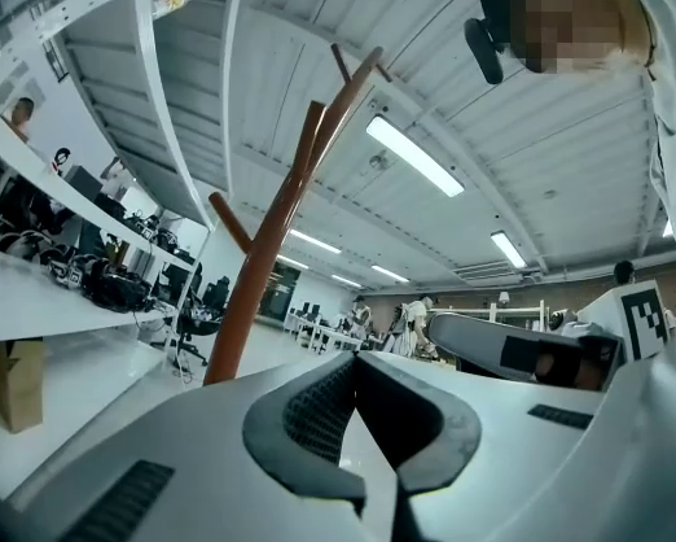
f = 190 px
(1) Distance from camera: which is greater, pixel (363, 132) or pixel (475, 366)? Return JSON.
Solution: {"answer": "pixel (363, 132)"}
(2) Pixel (249, 141) — depth (m)? Round it. Return JSON.
Solution: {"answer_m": 2.4}
(3) Could you work out the distance between pixel (475, 366) and pixel (341, 296) (m)? Round it. Return JSON.
Solution: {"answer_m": 5.5}
